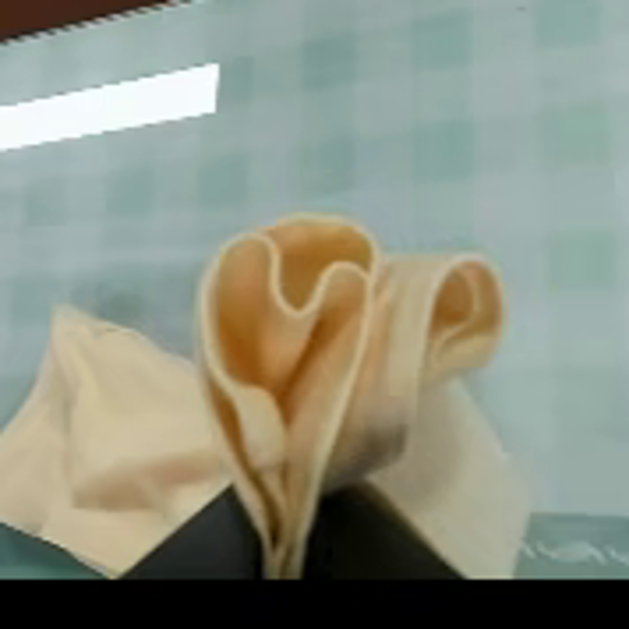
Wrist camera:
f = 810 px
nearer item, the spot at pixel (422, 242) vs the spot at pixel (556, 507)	the spot at pixel (556, 507)
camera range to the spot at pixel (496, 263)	19 in
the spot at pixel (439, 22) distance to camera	21 in
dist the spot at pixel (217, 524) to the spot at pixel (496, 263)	14 in
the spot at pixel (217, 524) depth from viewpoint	6 in
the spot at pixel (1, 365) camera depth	23 in
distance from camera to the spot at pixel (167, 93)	24 in
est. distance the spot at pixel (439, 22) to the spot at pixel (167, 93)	8 in
